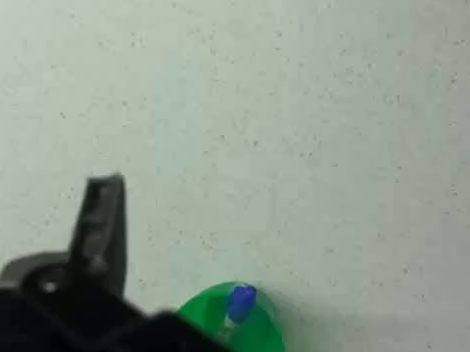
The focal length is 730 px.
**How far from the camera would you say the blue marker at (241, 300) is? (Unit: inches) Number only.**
18.3

